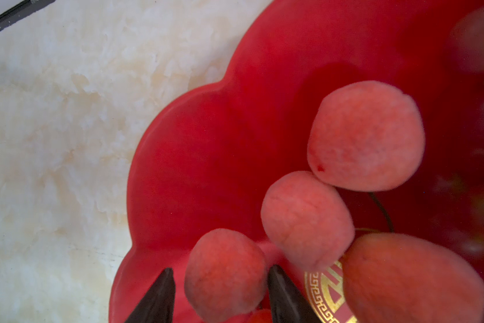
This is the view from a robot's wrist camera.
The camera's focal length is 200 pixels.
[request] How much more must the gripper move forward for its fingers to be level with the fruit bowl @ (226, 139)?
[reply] 35 mm
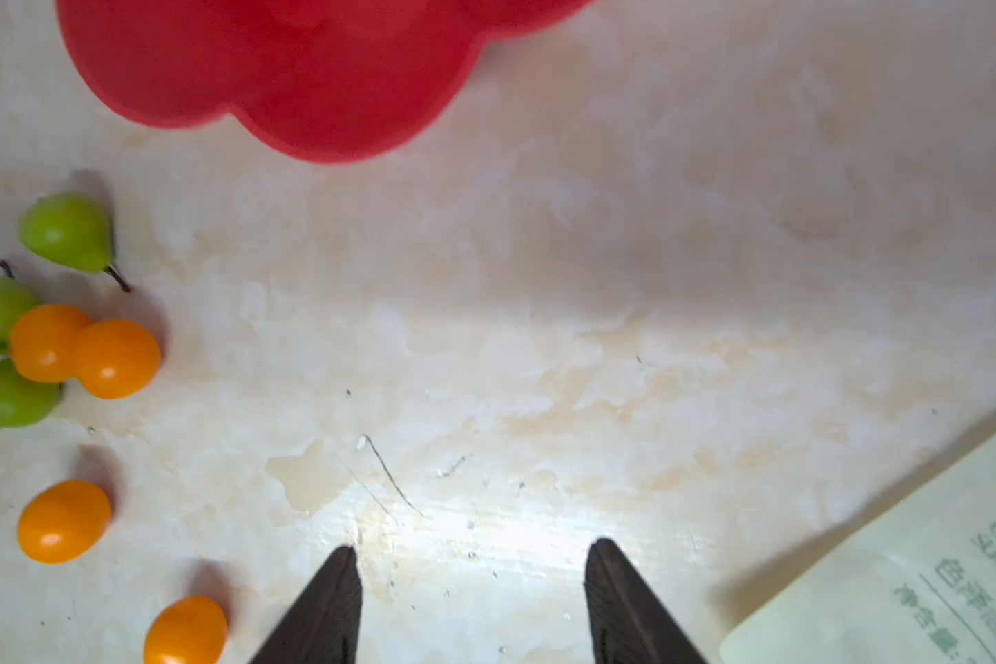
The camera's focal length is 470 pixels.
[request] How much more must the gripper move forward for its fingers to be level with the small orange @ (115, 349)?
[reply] 107 mm
